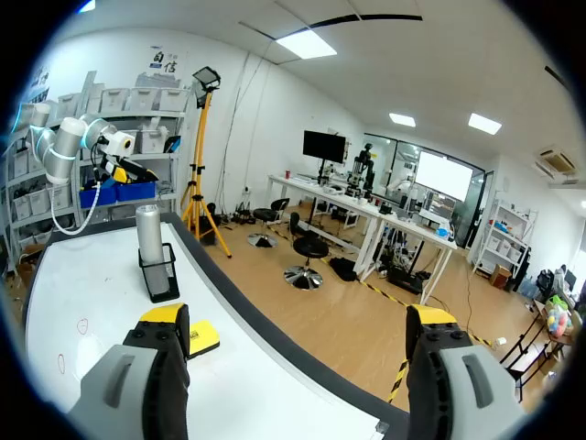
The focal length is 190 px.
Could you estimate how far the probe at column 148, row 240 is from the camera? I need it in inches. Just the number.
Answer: 10.8
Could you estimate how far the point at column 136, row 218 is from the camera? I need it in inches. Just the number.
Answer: 10.1
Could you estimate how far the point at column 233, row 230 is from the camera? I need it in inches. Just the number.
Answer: 98.2
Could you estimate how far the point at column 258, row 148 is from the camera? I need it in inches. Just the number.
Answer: 113.7
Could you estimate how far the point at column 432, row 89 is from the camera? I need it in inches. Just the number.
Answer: 74.2
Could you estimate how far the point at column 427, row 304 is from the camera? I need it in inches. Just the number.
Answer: 63.7
